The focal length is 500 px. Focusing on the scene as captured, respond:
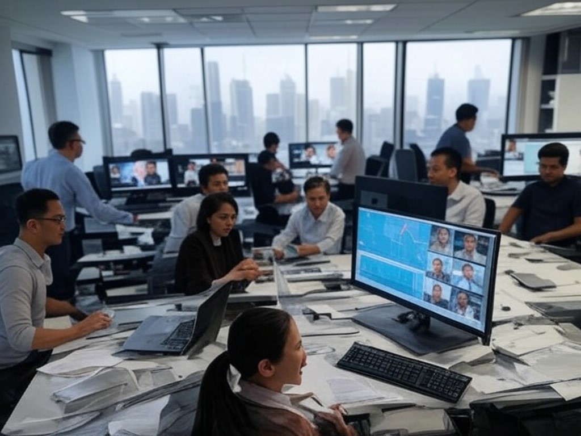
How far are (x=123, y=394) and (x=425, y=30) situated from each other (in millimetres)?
6371

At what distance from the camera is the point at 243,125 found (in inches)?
324

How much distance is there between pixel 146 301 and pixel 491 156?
607cm

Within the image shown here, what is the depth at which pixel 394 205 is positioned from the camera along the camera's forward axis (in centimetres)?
243

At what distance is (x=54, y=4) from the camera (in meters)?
4.26

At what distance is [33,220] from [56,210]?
0.10 metres

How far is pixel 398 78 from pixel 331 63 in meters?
1.11

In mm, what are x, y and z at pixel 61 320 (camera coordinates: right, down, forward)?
(-1017, 455, 2242)

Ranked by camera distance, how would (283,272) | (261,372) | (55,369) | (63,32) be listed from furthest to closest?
1. (63,32)
2. (283,272)
3. (55,369)
4. (261,372)

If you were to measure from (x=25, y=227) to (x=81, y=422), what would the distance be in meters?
0.98

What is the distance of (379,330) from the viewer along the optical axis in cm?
196

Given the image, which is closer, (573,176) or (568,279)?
(568,279)

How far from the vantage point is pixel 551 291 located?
7.63 ft

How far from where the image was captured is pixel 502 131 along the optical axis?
328 inches

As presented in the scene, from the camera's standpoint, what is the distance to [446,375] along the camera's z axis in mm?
1571

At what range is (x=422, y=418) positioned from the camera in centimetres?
144

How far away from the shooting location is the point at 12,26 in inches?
217

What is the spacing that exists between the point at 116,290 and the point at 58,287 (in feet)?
2.27

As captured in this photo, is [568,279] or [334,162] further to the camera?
[334,162]

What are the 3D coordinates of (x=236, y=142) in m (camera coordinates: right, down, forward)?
(-0.89, -1.25, 8.30)

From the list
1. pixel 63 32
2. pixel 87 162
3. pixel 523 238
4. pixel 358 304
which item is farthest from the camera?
pixel 87 162

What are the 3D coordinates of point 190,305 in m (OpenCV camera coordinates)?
(-0.45, 0.39, 2.26)

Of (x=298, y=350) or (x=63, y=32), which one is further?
(x=63, y=32)
